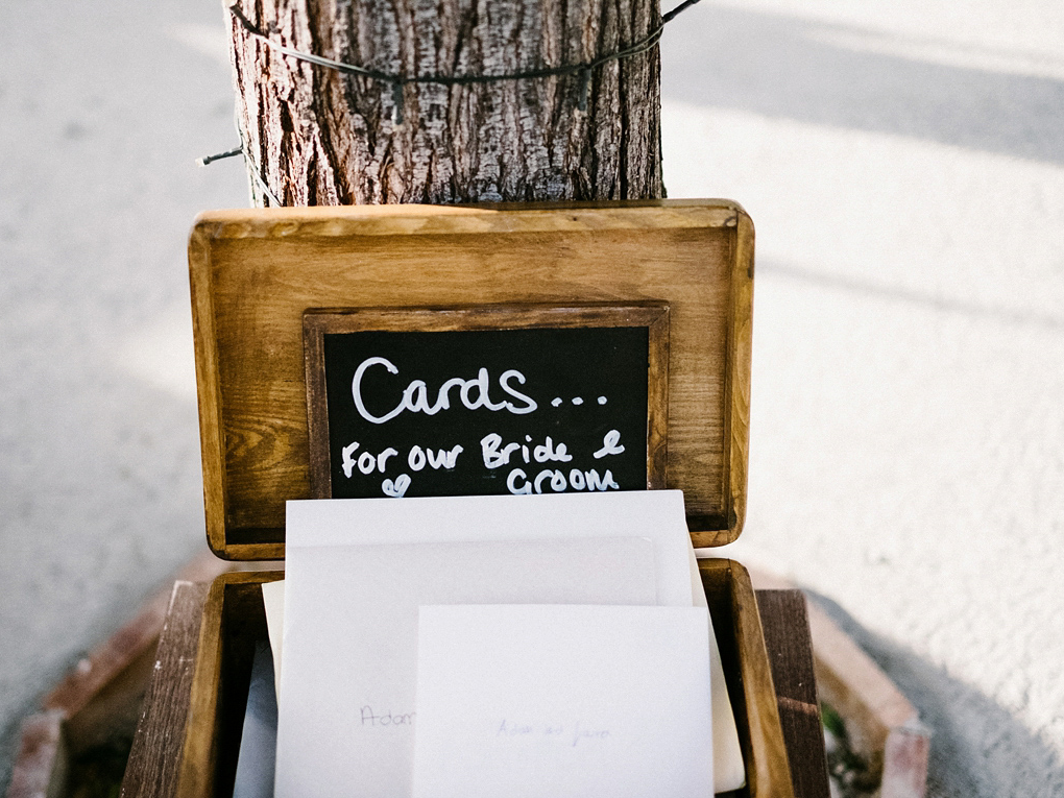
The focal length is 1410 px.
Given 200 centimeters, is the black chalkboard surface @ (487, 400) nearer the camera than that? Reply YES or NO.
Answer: YES
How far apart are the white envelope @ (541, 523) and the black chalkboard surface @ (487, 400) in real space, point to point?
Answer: Roughly 6.9 centimeters in a straight line.
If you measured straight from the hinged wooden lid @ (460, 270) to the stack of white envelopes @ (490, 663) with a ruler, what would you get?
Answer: Around 19.0 centimeters.
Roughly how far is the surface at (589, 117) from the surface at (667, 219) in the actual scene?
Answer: ~7.1 centimeters
